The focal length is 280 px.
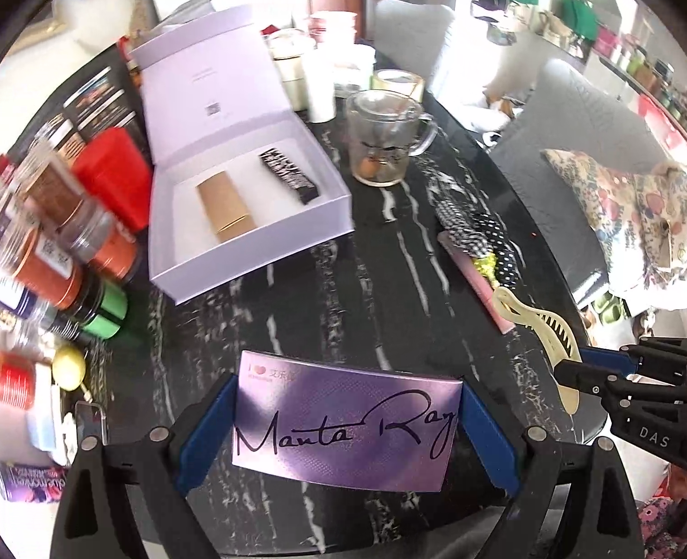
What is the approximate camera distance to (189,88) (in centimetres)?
31.9

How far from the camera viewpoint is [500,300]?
164mm

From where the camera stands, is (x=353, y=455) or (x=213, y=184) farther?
(x=213, y=184)

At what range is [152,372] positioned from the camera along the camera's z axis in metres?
0.246

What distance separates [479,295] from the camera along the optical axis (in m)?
0.270

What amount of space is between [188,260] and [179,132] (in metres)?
0.244

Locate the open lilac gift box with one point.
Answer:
[238, 180]

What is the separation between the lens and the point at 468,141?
0.409 m

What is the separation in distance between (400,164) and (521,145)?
37.7 cm

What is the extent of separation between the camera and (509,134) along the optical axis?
48.3 centimetres

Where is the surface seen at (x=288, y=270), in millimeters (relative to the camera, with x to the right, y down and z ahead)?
(-59, -10, 298)

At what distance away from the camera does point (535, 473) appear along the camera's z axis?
0.046 metres

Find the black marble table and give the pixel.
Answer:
[392, 244]

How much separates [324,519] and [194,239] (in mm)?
350

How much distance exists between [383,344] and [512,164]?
51.3cm

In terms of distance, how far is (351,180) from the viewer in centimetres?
35.9

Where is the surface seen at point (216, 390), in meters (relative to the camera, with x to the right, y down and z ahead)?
(-0.048, 0.041, 0.090)

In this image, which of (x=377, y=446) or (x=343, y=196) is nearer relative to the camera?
(x=377, y=446)

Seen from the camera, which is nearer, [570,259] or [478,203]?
[478,203]
